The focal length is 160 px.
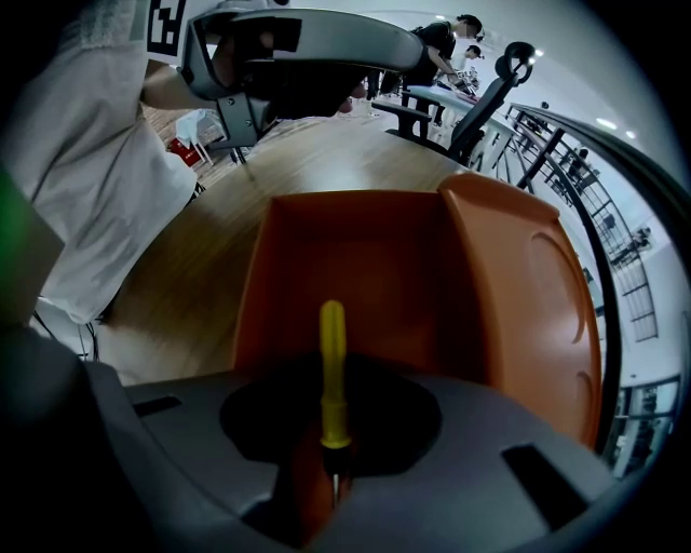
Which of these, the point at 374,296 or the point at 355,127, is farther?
the point at 355,127

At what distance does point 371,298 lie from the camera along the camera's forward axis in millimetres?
113

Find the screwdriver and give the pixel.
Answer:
(333, 368)

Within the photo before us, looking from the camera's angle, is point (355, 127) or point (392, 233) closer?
point (392, 233)

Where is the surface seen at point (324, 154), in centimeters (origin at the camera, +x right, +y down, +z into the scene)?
(-2.6, -17.6, 20.3)

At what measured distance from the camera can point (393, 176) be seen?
176 millimetres

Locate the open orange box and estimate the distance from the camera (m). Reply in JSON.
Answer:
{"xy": [356, 243], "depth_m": 0.133}

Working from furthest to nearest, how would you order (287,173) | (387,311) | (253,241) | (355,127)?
(355,127)
(287,173)
(253,241)
(387,311)

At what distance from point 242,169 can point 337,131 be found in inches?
7.24

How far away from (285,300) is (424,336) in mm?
102

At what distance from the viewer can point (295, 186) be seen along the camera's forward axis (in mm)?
172

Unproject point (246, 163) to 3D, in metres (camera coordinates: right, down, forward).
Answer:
(-0.154, -0.182, 0.209)

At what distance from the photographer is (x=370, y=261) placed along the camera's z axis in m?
0.125

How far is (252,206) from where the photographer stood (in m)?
0.162

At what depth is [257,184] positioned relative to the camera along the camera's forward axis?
0.591ft

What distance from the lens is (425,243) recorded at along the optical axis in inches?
5.07

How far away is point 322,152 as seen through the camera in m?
0.206

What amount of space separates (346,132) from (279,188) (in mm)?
191

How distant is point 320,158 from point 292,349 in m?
0.236
